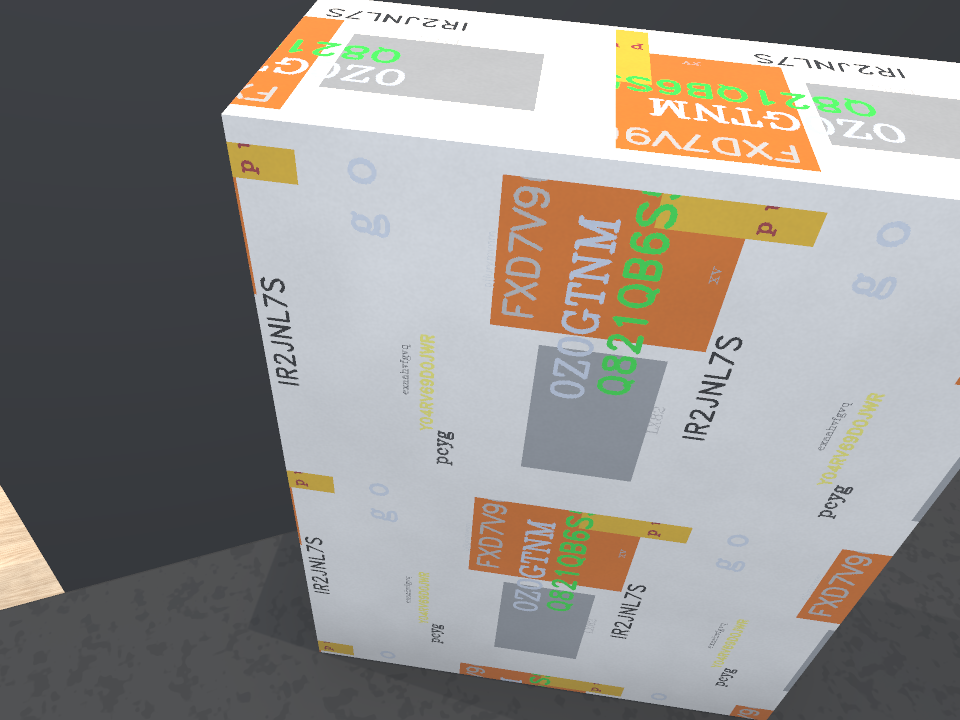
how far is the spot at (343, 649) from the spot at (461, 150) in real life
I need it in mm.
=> around 193mm
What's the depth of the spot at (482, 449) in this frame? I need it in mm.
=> around 181mm
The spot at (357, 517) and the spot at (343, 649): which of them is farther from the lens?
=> the spot at (343, 649)
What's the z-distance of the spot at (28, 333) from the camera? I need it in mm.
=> around 581mm
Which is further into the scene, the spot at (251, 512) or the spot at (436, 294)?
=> the spot at (251, 512)
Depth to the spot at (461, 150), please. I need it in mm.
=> around 130mm
